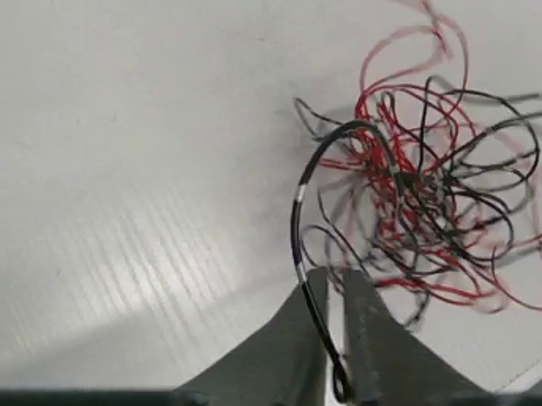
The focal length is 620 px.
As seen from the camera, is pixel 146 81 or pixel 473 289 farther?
pixel 473 289

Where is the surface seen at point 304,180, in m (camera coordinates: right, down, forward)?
(0.014, -0.011, 0.310)

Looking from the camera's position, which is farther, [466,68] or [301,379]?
[466,68]

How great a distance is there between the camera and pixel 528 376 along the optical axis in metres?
0.339

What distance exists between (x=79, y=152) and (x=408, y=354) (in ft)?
0.724

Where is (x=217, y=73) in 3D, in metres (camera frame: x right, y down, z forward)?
(-0.028, -0.063, 0.308)

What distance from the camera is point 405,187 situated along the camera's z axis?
331 mm

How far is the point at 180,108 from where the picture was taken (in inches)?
11.77

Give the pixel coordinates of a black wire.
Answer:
(307, 195)

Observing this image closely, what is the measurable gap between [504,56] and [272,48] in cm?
15.3

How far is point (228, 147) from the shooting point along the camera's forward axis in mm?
303

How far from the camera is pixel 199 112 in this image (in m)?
0.302

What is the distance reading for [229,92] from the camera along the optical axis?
0.309 metres

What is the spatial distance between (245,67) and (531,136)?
0.183m

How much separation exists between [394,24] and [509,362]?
0.660ft

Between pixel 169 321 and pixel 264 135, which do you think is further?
pixel 264 135

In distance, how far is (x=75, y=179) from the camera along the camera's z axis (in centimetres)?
27.8

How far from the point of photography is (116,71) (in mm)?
292
